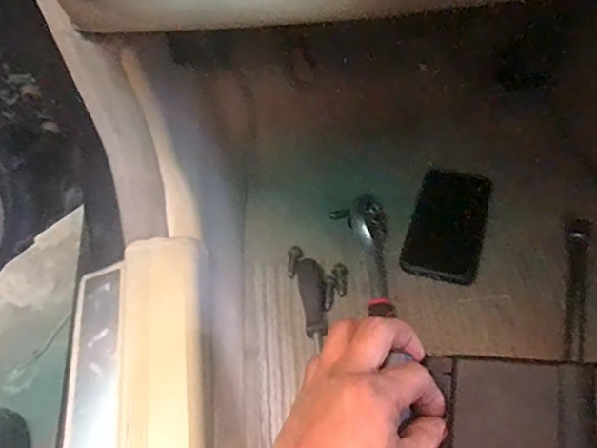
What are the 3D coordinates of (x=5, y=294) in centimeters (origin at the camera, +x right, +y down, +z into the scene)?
(-45.7, 10.9, 89.8)

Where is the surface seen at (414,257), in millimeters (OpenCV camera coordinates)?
(128, 37, 607)

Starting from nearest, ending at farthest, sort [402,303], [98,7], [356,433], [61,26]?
1. [98,7]
2. [356,433]
3. [61,26]
4. [402,303]

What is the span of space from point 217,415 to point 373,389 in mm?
186

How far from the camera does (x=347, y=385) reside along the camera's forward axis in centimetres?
30.7

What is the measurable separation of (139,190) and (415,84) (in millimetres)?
372

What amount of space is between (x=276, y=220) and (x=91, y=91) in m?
0.269

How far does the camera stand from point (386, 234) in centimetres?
62.5

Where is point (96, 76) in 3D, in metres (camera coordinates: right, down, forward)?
(-0.152, -0.111, 0.430)

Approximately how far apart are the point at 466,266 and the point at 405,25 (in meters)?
0.301

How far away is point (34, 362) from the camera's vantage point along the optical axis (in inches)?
32.35

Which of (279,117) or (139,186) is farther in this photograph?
(279,117)

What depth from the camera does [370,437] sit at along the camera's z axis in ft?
0.952

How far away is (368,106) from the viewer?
2.277 ft

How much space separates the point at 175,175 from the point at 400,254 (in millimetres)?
258

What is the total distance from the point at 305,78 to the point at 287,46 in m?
0.044

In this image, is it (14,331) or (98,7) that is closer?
(98,7)

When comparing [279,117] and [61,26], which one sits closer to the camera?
[61,26]

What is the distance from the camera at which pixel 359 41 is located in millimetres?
678

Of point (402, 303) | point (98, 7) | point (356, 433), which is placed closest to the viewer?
point (98, 7)

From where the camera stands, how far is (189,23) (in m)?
0.289

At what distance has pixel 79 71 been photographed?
42.4 cm

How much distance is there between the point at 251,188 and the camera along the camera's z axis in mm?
675
